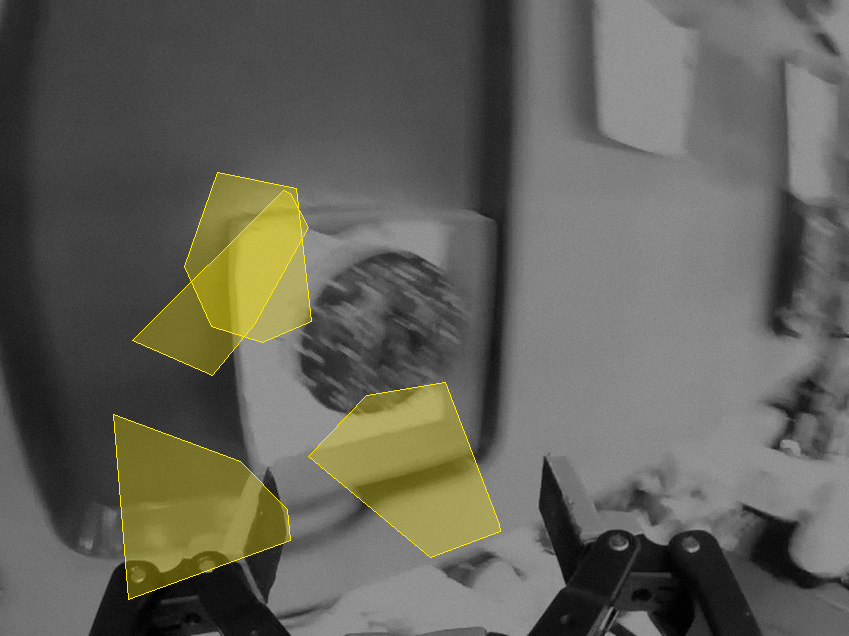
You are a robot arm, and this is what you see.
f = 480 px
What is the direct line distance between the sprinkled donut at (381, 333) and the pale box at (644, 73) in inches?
It's about 12.2 inches.
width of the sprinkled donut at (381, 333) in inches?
About 3.6 inches, judging by the image.
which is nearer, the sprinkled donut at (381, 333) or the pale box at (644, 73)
That would be the sprinkled donut.
